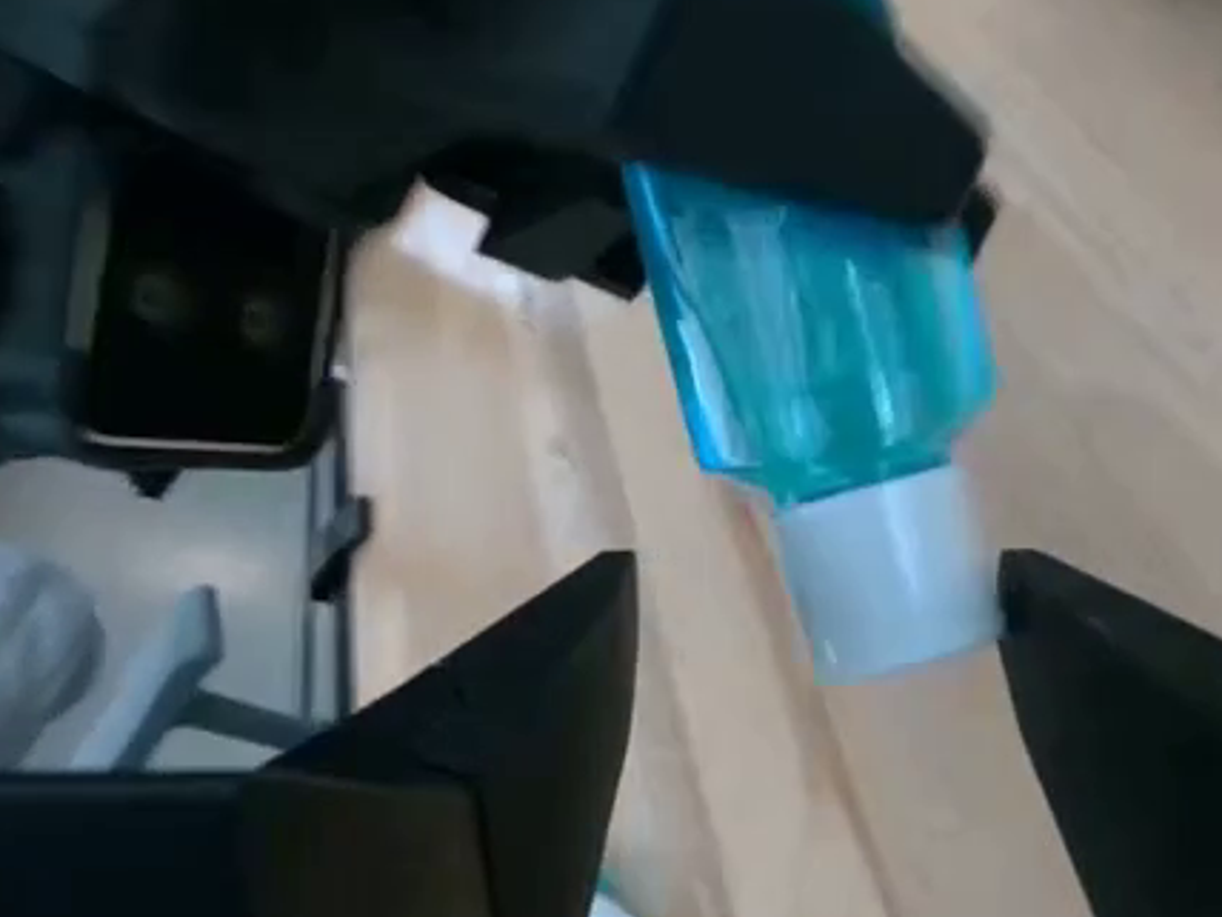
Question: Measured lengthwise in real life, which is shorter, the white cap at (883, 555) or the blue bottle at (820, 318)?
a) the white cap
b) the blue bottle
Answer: a

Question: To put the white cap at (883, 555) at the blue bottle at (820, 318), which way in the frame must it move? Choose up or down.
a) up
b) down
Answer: a

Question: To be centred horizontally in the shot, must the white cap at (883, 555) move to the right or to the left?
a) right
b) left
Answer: b

